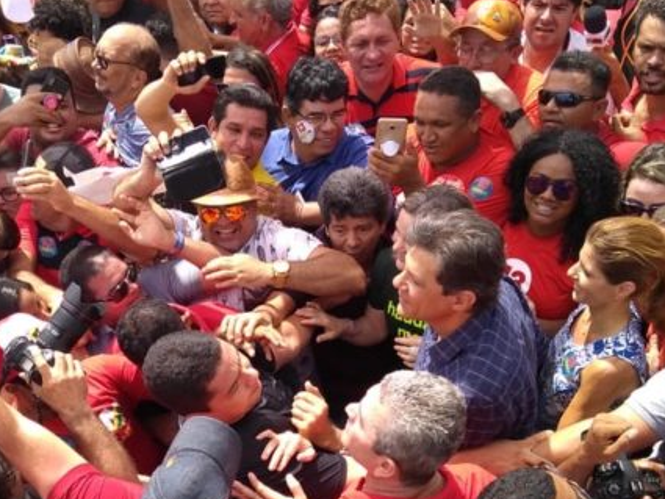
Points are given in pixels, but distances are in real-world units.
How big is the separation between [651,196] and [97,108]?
2.97 m

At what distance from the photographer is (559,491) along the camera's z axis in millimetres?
2301

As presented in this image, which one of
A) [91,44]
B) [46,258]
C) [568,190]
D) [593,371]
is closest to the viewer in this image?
[593,371]

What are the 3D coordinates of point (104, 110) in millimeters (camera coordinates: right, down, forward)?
(-1179, -720, 5301)

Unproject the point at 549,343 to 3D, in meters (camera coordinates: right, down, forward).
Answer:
(0.72, 0.31, 3.33)

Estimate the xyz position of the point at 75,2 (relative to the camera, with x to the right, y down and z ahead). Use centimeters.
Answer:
(-142, -137, 569)

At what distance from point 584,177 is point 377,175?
0.80 m

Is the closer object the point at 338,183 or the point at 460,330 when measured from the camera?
the point at 460,330

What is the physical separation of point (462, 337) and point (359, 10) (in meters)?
2.39

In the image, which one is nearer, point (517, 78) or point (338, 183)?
point (338, 183)

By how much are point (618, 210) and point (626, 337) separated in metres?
0.84

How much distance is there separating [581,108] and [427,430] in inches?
84.9

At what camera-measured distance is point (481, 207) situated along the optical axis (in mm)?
3981

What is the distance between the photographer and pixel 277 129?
15.3 feet

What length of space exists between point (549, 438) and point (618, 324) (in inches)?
17.0

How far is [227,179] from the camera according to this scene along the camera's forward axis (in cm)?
388

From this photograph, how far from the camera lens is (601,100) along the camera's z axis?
4.20 meters

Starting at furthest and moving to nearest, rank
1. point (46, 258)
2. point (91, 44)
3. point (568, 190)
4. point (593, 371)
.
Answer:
point (91, 44)
point (46, 258)
point (568, 190)
point (593, 371)

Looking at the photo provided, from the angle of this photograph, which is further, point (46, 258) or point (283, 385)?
point (46, 258)

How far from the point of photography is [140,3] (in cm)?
623

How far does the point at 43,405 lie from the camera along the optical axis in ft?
10.3

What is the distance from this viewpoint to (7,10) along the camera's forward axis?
5.60m

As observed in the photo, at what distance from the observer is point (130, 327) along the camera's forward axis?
3143 mm
